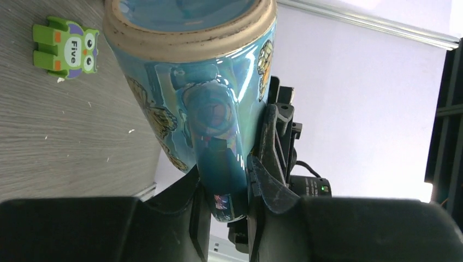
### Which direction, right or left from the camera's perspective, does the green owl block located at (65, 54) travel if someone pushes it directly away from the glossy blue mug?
left

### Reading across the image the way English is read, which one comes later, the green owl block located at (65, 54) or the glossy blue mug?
the glossy blue mug

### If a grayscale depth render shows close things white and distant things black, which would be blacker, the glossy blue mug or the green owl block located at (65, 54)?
the green owl block

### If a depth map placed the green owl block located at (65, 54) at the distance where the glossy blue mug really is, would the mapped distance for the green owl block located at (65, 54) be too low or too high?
too low

